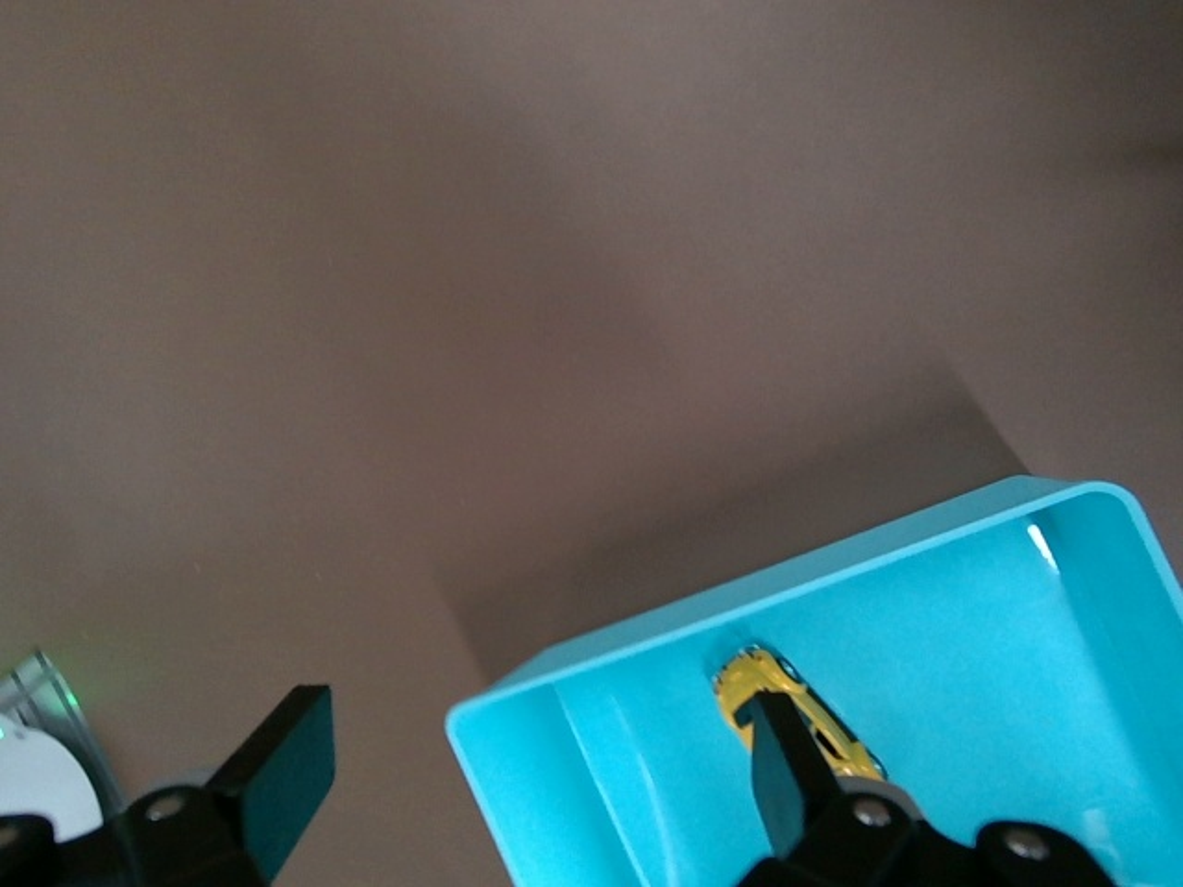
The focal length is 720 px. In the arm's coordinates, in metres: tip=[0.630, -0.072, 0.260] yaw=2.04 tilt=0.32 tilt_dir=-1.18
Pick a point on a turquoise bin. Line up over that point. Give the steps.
Turquoise bin: pixel (962, 555)
Where the gripper would land: (714, 507)
Error right in the picture ~ 0.130 m
Error up in the picture ~ -0.020 m
Picture right, in the arm's axes = (cos(yaw), sin(yaw)) = (cos(2.04), sin(2.04)) = (-0.452, 0.892)
Picture up, in the arm's axes = (-sin(yaw), cos(yaw)) = (-0.892, -0.452)
Move = error right * picture right + error up * picture up = 0.130 * (-0.452, 0.892) + (-0.020) * (-0.892, -0.452) = (-0.041, 0.125) m
New position = tip + move = (0.630, -0.072) + (-0.041, 0.125) = (0.589, 0.053) m
Distance to move = sqrt((-0.041)**2 + 0.125**2) = 0.132 m
Lined up already (within 0.02 m)? 0.132 >= 0.02, so no
